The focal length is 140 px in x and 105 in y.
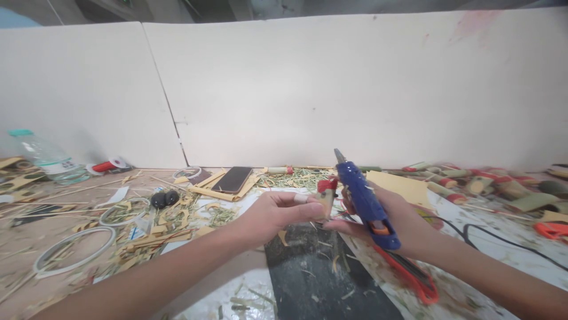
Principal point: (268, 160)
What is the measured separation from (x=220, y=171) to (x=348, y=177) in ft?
1.36

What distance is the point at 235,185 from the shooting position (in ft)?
1.27

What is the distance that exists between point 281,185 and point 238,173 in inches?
5.92

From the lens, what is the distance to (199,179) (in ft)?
1.43

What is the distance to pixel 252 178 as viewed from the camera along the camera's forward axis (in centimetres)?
42.9

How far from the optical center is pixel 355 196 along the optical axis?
13.7cm

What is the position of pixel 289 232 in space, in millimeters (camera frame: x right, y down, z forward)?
(40, 180, 263)

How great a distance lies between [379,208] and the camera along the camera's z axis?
0.13 meters

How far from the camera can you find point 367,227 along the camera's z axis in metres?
0.14

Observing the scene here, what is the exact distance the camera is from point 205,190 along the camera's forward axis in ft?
1.23

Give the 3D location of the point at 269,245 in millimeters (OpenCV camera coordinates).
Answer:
(2, 197, 241)

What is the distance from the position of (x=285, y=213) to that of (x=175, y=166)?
1.605 feet

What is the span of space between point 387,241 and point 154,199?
428 millimetres

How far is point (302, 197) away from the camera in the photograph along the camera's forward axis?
0.18 m

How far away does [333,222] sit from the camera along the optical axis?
0.546 feet

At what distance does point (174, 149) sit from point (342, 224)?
519mm

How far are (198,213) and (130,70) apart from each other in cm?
50.2

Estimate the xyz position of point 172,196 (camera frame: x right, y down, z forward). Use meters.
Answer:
(-0.236, 0.121, 0.344)
